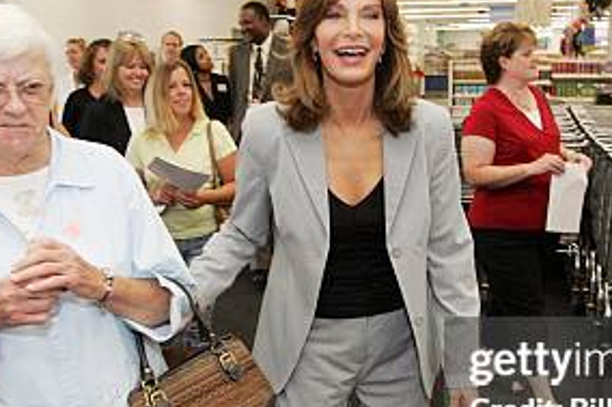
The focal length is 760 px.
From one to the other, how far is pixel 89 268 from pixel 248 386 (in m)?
0.41

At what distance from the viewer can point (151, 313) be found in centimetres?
144

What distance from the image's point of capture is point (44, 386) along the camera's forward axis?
4.49ft

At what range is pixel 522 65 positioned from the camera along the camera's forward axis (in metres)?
3.16

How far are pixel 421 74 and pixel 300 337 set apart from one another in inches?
252

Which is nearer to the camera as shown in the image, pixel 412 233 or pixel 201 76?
pixel 412 233

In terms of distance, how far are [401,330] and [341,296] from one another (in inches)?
7.0

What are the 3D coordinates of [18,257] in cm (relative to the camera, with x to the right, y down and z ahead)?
(-51, 10, 137)

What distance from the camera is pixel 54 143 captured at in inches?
57.7

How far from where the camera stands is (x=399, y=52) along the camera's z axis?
6.15 ft

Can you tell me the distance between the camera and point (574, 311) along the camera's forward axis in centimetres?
475

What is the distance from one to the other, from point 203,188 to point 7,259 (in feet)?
6.58

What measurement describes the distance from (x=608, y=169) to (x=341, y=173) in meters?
2.48

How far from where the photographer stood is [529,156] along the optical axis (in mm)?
3146

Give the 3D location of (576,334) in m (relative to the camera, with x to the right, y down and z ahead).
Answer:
(1.60, 0.78, 4.42)

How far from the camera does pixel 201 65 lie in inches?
261

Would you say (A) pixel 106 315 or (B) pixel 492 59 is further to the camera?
(B) pixel 492 59

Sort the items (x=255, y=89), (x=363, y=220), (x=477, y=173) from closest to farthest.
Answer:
(x=363, y=220), (x=477, y=173), (x=255, y=89)

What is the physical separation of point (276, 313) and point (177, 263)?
0.41 metres

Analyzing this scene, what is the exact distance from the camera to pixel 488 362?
12.2 feet

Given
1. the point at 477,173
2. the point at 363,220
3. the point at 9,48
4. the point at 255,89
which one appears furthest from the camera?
the point at 255,89

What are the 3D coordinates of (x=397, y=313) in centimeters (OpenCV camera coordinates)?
(22, 27, 183)

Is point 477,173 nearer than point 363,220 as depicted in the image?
No
